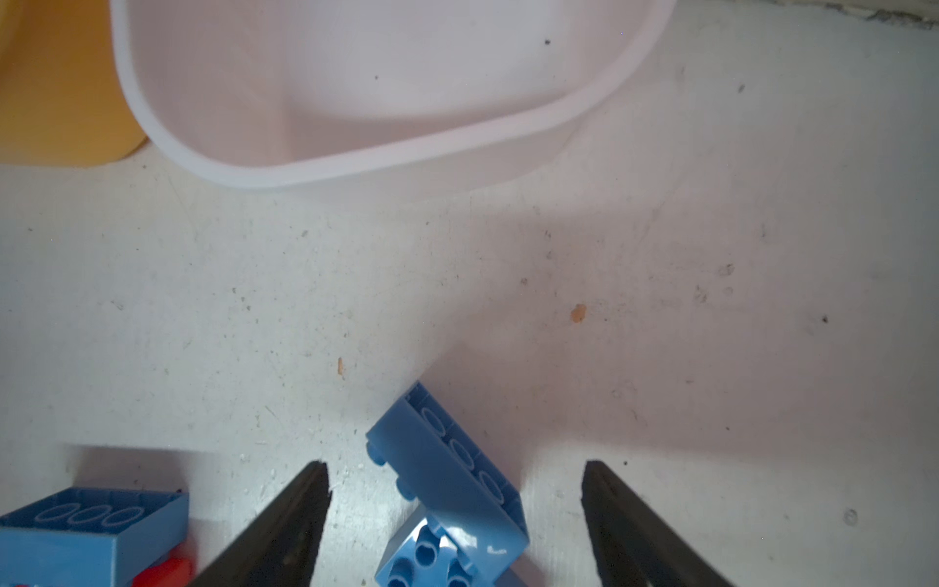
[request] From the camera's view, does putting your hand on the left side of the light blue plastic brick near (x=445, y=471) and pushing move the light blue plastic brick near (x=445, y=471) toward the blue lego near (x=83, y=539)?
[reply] No.
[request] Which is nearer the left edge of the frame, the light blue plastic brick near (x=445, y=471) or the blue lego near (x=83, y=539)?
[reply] The blue lego.
